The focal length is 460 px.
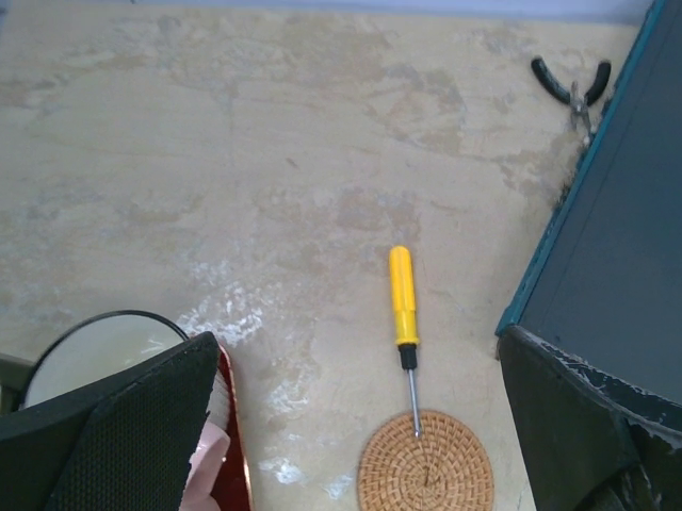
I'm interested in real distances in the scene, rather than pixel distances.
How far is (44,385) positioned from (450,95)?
39.8 centimetres

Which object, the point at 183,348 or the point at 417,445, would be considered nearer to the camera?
the point at 183,348

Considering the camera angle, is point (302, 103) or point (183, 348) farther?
point (302, 103)

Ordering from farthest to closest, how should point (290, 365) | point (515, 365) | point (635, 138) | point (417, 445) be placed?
1. point (635, 138)
2. point (290, 365)
3. point (417, 445)
4. point (515, 365)

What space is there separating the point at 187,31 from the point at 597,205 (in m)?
0.425

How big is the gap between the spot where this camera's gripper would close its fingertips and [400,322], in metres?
0.206

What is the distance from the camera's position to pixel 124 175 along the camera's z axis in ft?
1.360

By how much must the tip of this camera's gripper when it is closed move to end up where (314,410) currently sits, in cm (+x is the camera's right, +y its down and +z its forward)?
(-2.6, 8.8, 19.2)

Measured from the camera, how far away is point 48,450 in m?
0.076

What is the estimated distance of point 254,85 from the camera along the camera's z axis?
0.450 metres

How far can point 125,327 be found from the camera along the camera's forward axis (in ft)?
0.872

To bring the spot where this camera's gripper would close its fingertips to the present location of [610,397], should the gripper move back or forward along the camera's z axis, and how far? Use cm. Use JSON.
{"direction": "back", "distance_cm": 6.6}

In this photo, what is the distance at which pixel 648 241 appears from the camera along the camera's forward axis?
0.342m

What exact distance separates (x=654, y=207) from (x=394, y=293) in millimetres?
228

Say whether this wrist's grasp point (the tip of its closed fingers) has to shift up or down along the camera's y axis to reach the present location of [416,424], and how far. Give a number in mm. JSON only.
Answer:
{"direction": "down", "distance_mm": 96}

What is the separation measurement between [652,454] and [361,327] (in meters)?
0.303

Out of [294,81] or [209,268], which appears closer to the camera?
[209,268]

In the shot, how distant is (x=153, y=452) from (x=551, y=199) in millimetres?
390

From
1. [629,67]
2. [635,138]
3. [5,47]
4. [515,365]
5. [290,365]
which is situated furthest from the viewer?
[5,47]

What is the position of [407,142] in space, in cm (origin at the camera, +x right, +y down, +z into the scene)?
(6.3, -10.6, 42.7)

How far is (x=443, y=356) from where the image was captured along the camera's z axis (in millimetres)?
353

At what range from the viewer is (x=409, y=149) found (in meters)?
0.423

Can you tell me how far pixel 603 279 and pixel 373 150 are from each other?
0.739 ft

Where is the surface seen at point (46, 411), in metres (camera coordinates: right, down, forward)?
(-0.054, 0.029, 0.090)

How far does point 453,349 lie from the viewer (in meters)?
0.355

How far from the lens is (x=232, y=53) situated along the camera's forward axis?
0.466 metres

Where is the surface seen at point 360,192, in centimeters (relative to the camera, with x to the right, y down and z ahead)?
(1.8, -5.6, 40.7)
